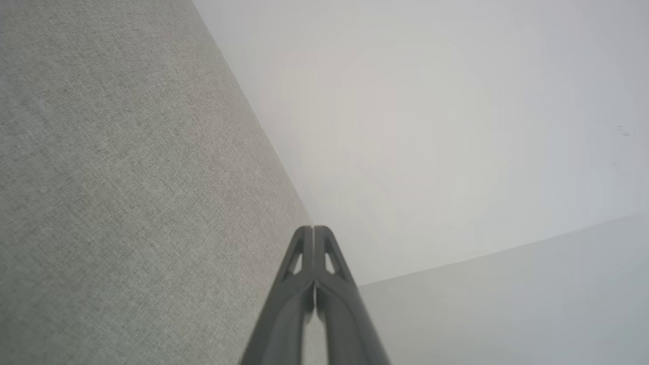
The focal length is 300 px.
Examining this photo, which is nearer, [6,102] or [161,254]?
[6,102]

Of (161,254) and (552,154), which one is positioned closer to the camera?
(161,254)

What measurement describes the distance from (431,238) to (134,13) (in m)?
0.743

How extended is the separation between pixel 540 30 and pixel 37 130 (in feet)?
2.306

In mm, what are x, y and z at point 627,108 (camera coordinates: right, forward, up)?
(575, 557, 141)

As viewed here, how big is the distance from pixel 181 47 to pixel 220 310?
0.271 m

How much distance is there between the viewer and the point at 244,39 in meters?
0.607

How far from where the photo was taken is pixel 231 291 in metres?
0.236

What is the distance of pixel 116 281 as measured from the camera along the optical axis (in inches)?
6.24

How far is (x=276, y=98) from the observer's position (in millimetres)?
652

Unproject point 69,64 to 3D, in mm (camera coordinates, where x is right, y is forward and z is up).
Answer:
(-158, 182, 74)

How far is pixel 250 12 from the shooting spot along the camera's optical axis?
58.7 centimetres

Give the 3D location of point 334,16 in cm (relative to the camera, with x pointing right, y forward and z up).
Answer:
(1.9, 58.0, 31.1)

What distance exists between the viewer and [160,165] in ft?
0.720

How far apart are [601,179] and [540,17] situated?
38.8 centimetres

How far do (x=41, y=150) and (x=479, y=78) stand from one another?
0.668 metres

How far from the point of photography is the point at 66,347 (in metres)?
0.126

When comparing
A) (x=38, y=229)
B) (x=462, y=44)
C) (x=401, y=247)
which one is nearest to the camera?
(x=38, y=229)

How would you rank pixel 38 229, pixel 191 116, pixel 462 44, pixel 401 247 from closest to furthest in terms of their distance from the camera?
pixel 38 229
pixel 191 116
pixel 462 44
pixel 401 247

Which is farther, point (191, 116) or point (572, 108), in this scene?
point (572, 108)

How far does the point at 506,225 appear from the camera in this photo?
0.743m

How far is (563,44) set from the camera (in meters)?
0.540

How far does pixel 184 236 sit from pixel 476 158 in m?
0.647
